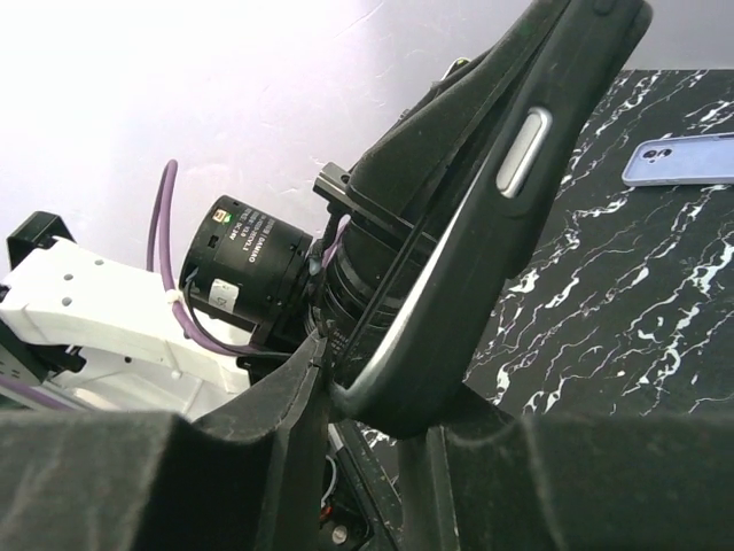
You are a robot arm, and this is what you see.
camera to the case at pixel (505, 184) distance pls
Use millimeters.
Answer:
81 millimeters.
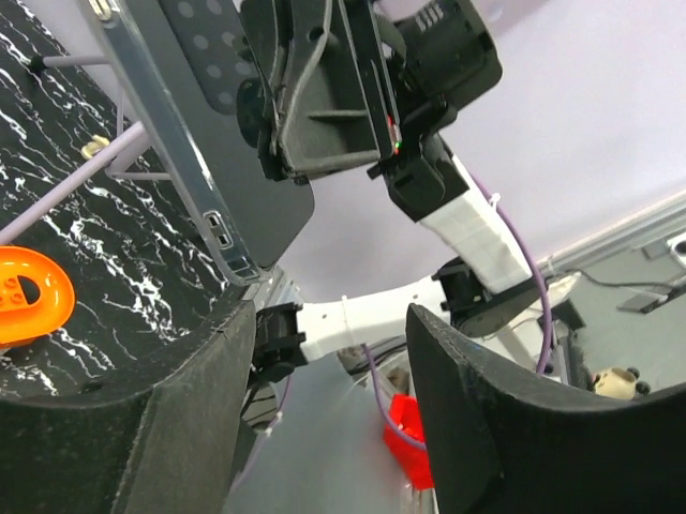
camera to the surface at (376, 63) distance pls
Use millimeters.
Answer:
222 millimeters.
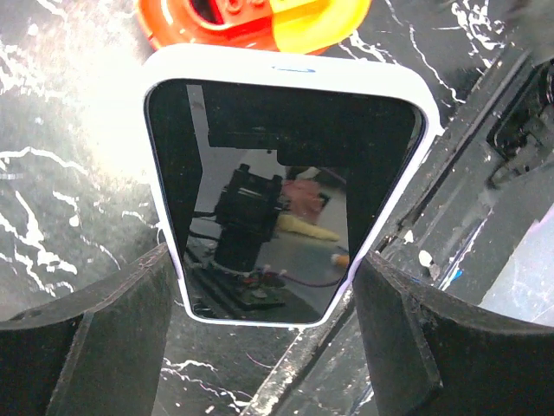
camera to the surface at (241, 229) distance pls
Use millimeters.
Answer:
119 millimeters.
